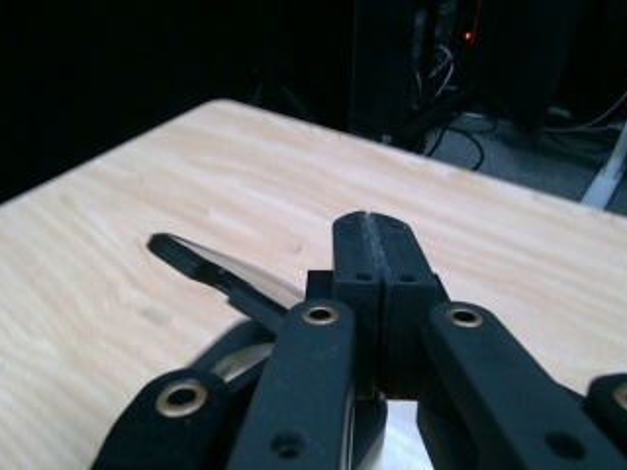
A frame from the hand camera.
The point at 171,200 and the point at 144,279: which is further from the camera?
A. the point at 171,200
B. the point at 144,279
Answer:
A. the point at 171,200
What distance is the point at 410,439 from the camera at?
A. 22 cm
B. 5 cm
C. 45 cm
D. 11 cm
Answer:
A. 22 cm
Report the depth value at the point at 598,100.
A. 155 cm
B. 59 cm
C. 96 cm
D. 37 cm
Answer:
A. 155 cm
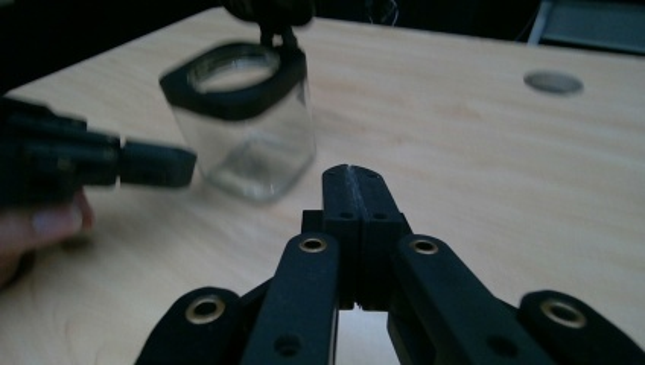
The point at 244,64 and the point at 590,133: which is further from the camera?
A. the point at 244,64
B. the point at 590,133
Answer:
B. the point at 590,133
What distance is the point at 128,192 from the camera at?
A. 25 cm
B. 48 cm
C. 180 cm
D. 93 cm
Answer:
A. 25 cm
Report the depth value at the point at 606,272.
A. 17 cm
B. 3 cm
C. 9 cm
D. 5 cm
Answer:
A. 17 cm
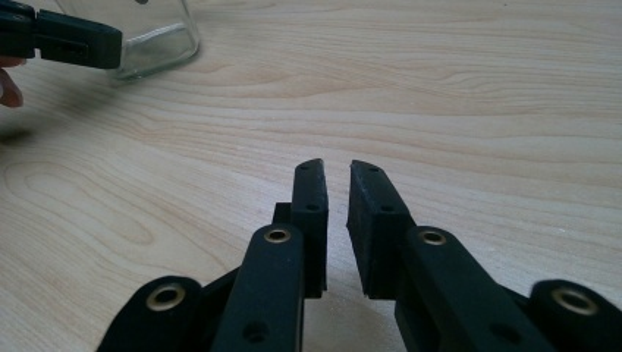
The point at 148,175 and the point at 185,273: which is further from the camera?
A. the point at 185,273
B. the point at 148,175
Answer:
B. the point at 148,175
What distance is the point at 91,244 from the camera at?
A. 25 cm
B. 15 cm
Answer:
B. 15 cm
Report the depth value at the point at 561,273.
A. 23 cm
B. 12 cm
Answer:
B. 12 cm
